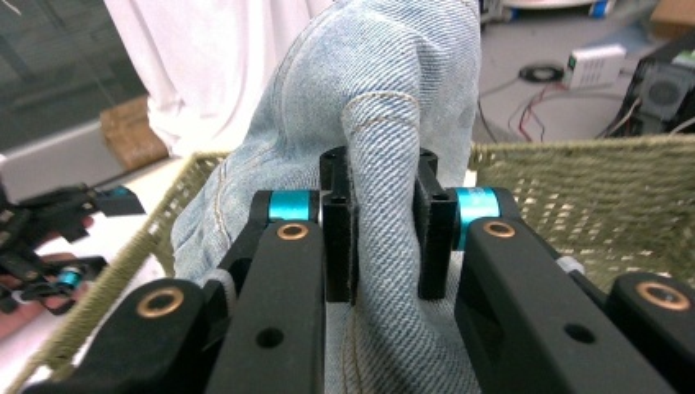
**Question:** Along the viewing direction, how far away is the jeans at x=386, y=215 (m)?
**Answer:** The camera is 0.089 m from the jeans at x=386, y=215.

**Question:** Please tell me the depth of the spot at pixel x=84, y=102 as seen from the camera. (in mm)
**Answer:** About 2340 mm.

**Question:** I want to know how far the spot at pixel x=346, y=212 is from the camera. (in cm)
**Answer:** 8.6 cm.

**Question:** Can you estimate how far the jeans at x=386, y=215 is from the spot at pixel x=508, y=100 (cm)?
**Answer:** Somewhere around 183.0 cm.

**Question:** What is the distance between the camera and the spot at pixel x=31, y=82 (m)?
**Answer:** Maybe 2.208 m.

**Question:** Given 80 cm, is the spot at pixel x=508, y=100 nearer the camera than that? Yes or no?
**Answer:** no

